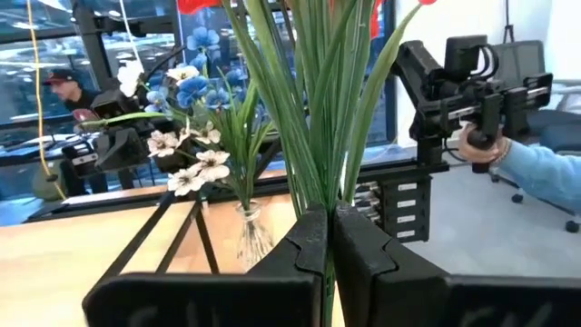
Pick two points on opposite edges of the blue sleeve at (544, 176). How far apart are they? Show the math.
Real span ≈ 9.3 cm
Opposite edges: (536, 197), (553, 153)
Apparent span = √((553 − 536)² + (197 − 153)²) = 47 px
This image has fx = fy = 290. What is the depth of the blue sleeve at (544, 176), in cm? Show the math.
Depth = focal length × real span ÷ apparent span = 290 × 9.3 ÷ 47 = 57.4 cm
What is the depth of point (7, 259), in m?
0.288
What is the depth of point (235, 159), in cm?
34.1
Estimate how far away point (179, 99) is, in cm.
28.4
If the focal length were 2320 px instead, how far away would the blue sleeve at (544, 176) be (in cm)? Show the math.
Depth = focal length × real span ÷ apparent span = 2320 × 9.3 ÷ 47 = 459.1 cm
